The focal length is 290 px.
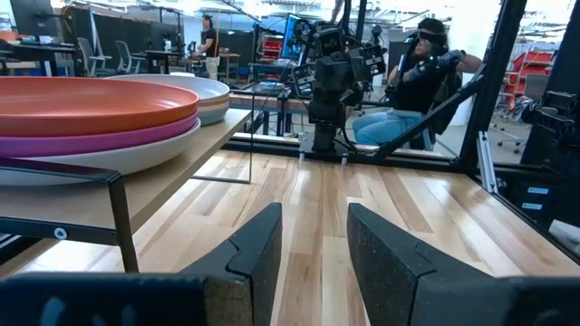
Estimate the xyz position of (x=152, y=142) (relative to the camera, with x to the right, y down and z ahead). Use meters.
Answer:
(-0.102, -0.017, 0.214)

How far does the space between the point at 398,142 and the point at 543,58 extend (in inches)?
155.70

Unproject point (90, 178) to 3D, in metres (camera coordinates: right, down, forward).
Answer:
(-0.108, 0.007, 0.155)

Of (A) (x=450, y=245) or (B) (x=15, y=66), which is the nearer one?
(A) (x=450, y=245)

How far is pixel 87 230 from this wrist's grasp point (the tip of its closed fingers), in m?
0.143

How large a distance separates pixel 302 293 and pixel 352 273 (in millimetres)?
73

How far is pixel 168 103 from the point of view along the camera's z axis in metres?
0.298

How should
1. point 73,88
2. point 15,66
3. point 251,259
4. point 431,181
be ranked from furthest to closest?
point 15,66 > point 431,181 > point 73,88 > point 251,259

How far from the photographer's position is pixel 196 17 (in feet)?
13.804

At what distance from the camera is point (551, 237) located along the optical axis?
18.38 inches

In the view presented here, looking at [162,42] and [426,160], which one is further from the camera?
[162,42]

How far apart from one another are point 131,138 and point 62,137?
0.038m

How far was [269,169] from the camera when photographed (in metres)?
0.667

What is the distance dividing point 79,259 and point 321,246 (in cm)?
29.8

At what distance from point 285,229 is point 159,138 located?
0.869 feet

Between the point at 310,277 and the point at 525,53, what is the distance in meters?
4.475

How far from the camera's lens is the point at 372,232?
0.080 metres

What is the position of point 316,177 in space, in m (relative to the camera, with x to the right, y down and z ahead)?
(0.054, 0.025, 0.647)

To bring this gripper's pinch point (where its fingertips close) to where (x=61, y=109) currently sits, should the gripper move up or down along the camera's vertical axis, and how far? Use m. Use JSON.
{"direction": "up", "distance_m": 0.073}

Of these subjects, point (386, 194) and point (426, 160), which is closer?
point (386, 194)

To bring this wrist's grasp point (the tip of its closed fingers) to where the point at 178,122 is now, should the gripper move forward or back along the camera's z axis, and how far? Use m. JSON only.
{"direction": "forward", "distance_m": 0.127}

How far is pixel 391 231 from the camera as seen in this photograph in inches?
3.16

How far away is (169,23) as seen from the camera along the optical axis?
4.375m

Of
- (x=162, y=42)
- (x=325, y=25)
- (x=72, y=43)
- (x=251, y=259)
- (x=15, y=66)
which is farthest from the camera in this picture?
(x=162, y=42)

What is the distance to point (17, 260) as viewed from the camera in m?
0.336

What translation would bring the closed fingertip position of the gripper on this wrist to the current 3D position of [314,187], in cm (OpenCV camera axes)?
(3.6, 2.5, 47.7)

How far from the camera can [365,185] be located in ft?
2.041
